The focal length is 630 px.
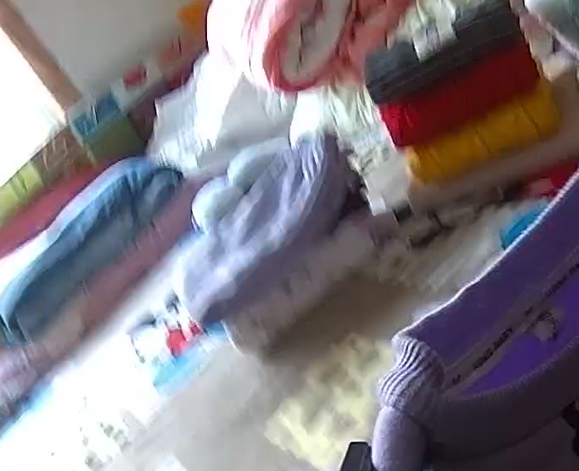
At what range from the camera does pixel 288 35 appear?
3.656ft

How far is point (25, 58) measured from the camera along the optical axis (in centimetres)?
177.4

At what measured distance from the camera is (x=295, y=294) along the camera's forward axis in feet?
2.368

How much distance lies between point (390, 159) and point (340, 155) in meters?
0.236

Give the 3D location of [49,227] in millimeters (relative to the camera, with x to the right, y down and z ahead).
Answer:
(-653, -34, 1613)

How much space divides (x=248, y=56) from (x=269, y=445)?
822 mm

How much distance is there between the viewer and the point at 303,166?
2.507ft

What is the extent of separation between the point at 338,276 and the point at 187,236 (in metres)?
0.741

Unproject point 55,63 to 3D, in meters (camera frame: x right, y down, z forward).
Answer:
(-0.739, -0.542, 1.818)

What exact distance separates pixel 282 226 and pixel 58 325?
823mm

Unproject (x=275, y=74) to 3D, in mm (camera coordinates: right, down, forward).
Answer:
(-31, -296, 1134)

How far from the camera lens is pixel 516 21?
0.616 meters

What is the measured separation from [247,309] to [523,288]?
0.557 meters

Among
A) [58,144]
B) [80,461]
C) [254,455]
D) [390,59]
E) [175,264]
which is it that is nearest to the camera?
[254,455]

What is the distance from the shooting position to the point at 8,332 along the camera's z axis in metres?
1.334

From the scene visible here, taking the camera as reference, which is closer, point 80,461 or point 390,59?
point 390,59

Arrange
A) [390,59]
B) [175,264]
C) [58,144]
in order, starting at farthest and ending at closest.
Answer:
1. [58,144]
2. [175,264]
3. [390,59]

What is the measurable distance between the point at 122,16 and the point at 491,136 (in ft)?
5.231

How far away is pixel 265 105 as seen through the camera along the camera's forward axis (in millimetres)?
1453

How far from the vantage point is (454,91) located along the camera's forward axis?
2.160 feet

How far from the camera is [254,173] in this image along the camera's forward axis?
131.7cm

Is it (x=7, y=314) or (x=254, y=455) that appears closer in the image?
(x=254, y=455)

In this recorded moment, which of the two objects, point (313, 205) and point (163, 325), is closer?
point (313, 205)
